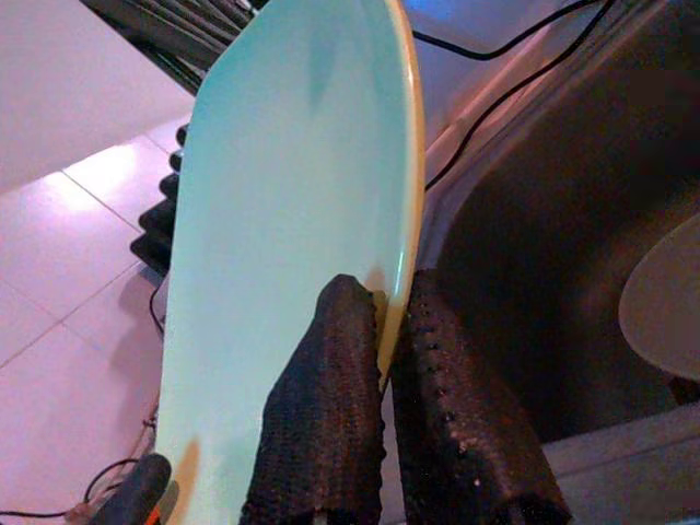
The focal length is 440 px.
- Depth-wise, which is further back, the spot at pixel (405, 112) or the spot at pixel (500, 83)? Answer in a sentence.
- In this photo, of the spot at pixel (405, 112) and the spot at pixel (500, 83), the more distant one is the spot at pixel (500, 83).
